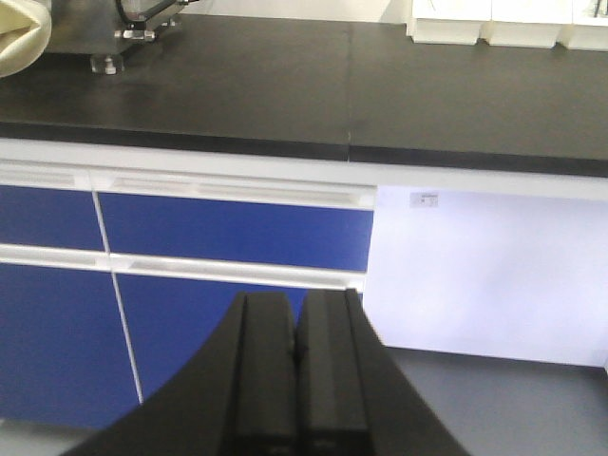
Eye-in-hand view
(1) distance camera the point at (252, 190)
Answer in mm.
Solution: 631 millimetres
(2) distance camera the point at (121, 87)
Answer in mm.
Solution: 712 millimetres
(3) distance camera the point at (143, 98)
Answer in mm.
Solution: 680 millimetres
